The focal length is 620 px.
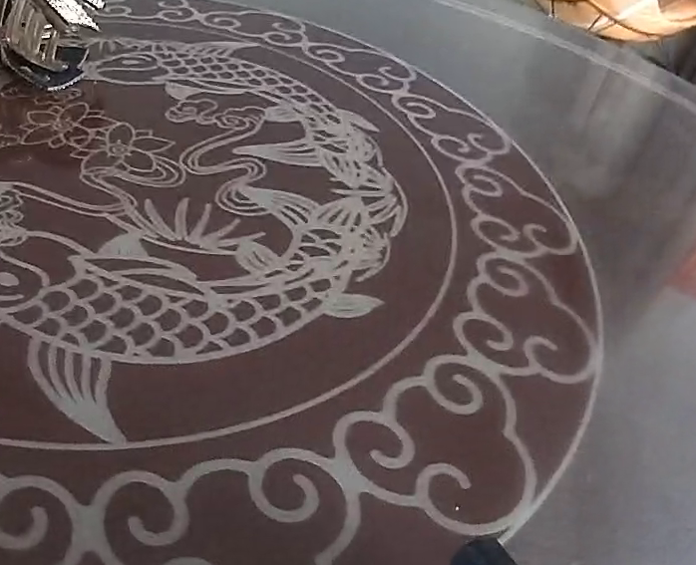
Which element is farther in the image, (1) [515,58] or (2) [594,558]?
(1) [515,58]

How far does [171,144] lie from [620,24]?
6.284ft

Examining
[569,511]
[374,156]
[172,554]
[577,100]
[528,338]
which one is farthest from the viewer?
[577,100]

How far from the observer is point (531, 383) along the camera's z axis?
0.594 ft

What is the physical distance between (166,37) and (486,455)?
0.250 metres

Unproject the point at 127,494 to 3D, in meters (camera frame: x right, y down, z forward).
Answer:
(-0.048, 0.047, 0.125)

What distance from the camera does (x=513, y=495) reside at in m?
0.151

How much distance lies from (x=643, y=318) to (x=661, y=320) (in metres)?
0.011

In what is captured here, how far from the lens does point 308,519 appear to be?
0.133 m

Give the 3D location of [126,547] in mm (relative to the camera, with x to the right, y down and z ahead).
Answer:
(-45, 56, 116)

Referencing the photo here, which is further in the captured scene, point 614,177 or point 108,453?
point 614,177

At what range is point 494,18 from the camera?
0.453m

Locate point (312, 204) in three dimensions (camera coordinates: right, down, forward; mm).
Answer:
(-12, -27, 213)

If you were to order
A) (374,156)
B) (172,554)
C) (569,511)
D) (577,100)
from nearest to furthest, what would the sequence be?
(172,554)
(569,511)
(374,156)
(577,100)

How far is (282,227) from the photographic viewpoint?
200 millimetres

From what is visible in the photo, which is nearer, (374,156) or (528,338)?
(528,338)

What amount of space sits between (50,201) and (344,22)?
0.239 metres

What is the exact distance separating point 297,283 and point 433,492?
7.3cm

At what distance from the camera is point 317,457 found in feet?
0.474

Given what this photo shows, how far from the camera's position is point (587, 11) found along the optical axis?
5.497ft

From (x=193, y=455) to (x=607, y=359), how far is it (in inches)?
5.56

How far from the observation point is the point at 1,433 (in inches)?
4.90

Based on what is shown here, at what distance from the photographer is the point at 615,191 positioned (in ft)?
0.951
